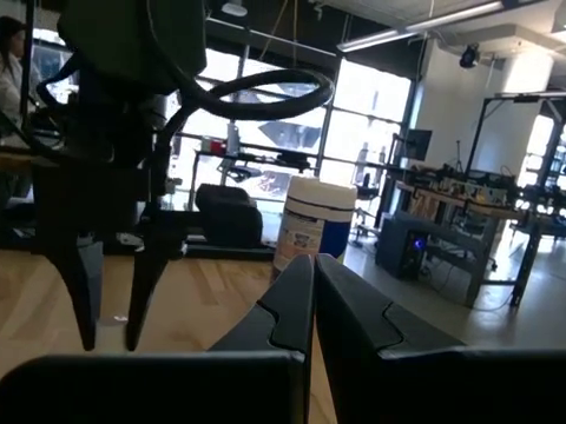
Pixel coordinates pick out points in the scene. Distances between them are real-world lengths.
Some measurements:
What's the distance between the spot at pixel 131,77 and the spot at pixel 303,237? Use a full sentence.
Going straight from the spot at pixel 131,77 to the spot at pixel 303,237 covers 14 in.
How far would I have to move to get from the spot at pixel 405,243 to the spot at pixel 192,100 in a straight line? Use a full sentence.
The straight-line distance between the spot at pixel 405,243 and the spot at pixel 192,100 is 132 in.
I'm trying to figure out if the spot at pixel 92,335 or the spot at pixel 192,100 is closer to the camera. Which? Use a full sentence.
Between the spot at pixel 92,335 and the spot at pixel 192,100, the one more in the foreground is the spot at pixel 192,100.
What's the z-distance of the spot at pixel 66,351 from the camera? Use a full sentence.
From where the picture was taken, the spot at pixel 66,351 is about 16 in away.
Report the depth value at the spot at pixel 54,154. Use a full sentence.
The camera's distance to the spot at pixel 54,154 comes out to 9 in.
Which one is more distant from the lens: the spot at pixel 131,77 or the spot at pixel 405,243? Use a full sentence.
Of the spot at pixel 131,77 and the spot at pixel 405,243, the one with the larger depth is the spot at pixel 405,243.
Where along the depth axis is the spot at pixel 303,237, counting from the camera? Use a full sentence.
The spot at pixel 303,237 lies at roughly 21 in from the camera.
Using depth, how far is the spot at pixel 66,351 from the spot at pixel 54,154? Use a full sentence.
Measured in 3D, the distance from the spot at pixel 66,351 to the spot at pixel 54,154 is 10 in.
